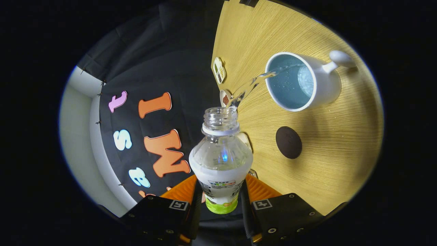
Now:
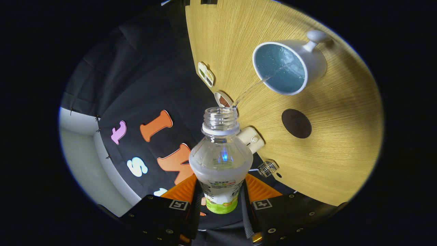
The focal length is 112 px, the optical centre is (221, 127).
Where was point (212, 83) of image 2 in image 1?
[222, 80]
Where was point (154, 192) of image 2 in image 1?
[131, 171]
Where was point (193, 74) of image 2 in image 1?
[207, 67]
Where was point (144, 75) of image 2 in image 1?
[162, 55]
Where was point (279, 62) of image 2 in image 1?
[292, 77]
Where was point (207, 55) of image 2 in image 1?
[226, 53]
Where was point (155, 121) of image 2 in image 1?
[156, 101]
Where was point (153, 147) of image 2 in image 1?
[144, 125]
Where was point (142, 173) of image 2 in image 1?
[125, 147]
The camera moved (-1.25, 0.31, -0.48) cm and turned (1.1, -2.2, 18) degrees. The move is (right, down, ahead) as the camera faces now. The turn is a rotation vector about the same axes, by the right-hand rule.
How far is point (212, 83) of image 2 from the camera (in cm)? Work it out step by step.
Same point in image 1: (222, 80)
Lens distortion: too large to triangulate
Estimated depth ~ 63.1 cm
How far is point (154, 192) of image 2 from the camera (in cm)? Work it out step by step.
Same point in image 1: (131, 171)
Lens distortion: too large to triangulate
Estimated depth ~ 72.2 cm
